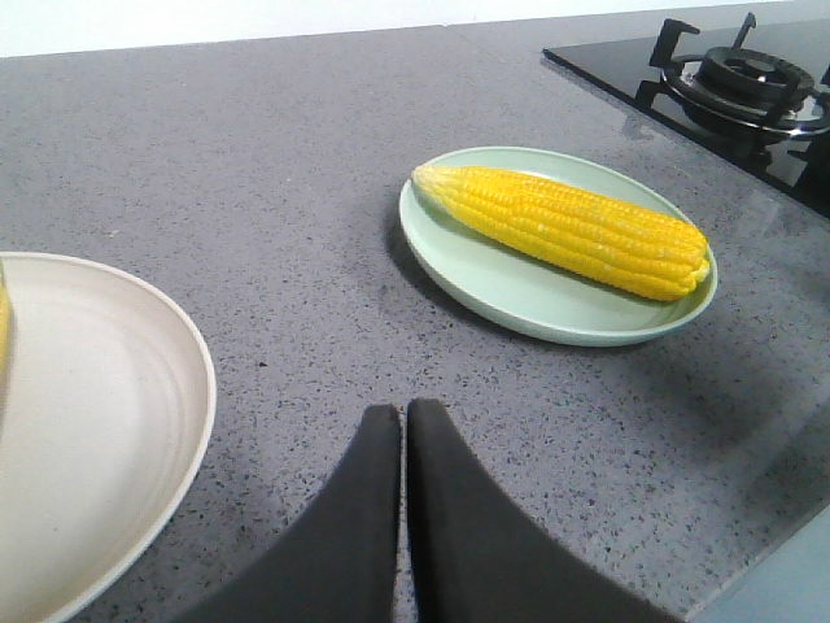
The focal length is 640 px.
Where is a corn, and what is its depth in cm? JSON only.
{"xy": [617, 243], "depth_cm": 36.4}
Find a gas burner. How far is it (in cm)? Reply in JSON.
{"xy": [742, 94], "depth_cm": 60.4}
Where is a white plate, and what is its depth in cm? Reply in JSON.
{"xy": [110, 405], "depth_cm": 26.7}
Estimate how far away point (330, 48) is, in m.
0.613
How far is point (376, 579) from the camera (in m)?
0.066
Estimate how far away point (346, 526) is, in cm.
7.7
